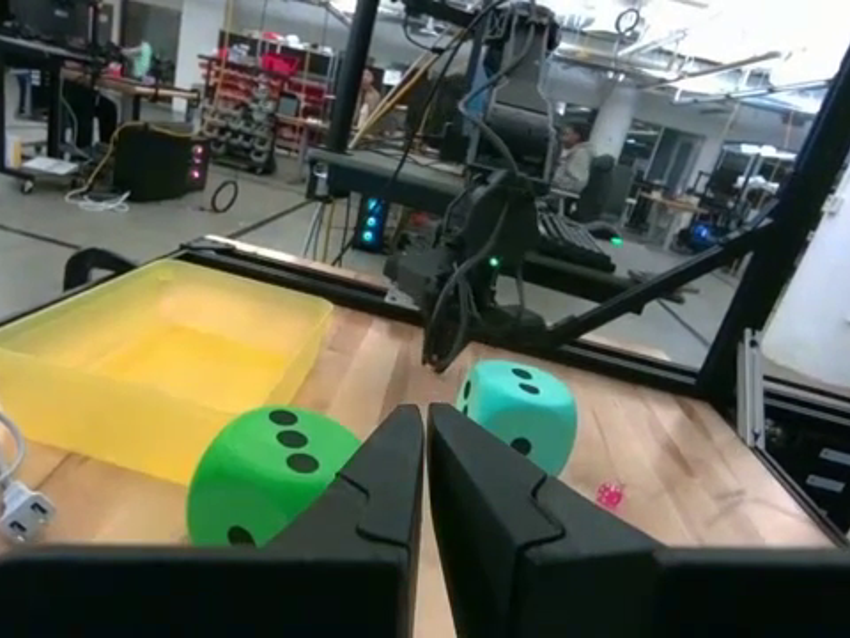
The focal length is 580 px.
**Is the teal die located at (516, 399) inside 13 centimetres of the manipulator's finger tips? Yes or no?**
No.

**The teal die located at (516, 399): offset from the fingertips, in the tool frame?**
Right 9.4 centimetres, down 14.1 centimetres and forward 28.2 centimetres.

